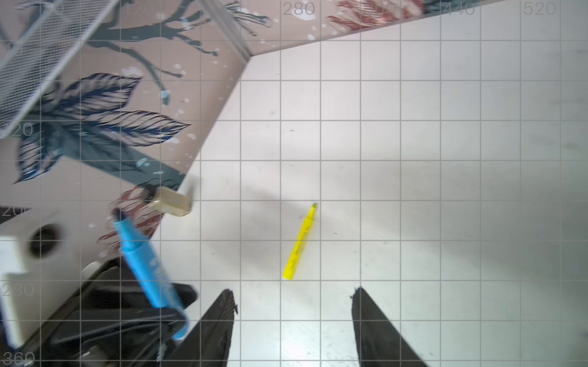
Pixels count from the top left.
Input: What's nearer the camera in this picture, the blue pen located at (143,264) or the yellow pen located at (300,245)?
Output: the blue pen
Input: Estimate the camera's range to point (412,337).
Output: 22.8 cm
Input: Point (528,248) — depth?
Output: 21.0 cm
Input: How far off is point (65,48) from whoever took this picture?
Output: 40.6 cm
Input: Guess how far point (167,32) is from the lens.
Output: 57.4 cm
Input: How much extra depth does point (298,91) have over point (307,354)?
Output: 23.2 cm
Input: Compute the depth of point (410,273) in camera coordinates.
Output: 25.1 cm
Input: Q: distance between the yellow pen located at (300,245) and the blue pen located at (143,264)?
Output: 21.5 cm
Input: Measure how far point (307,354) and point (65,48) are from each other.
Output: 66.9 cm
